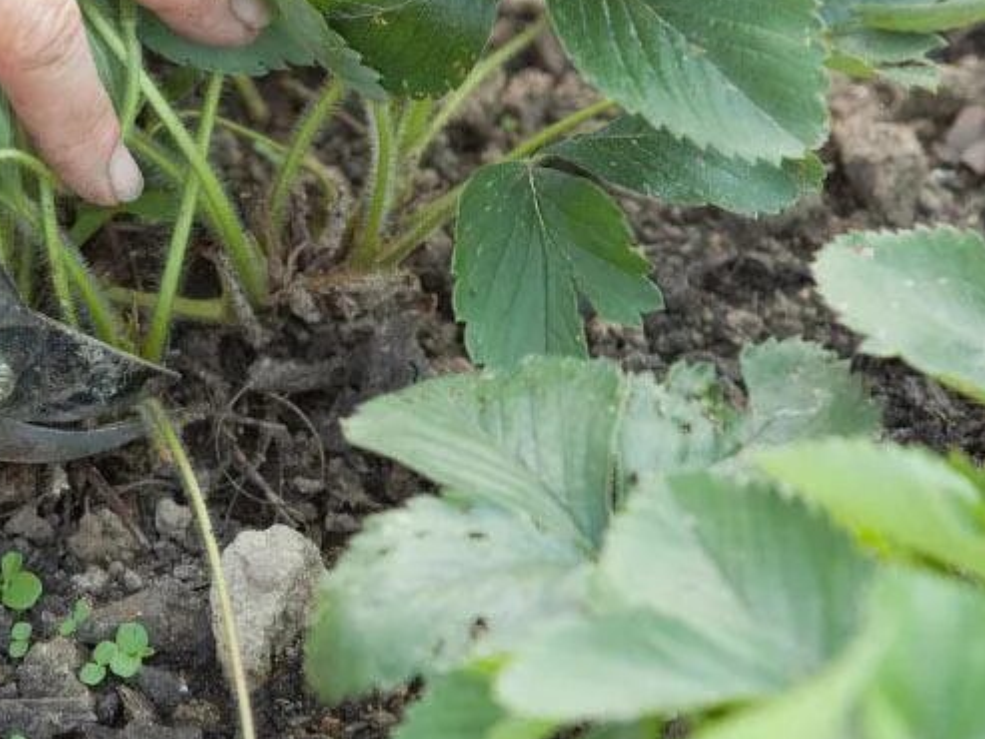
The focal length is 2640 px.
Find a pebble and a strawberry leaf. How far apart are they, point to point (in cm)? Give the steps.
Pebble: at (268, 592), depth ≈ 60.9 cm
Strawberry leaf: at (694, 32), depth ≈ 58.4 cm
Difference in the image plane ≈ 15.7 cm
Depth difference = 60.9 − 58.4 = 2.5 cm
Straight-line distance = √(difference in the image plane² + depth difference²) = √(15.7² + 2.5²) = 15.9 cm
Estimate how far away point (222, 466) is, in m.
0.665
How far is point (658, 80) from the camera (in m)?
0.585
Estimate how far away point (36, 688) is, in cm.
61.2
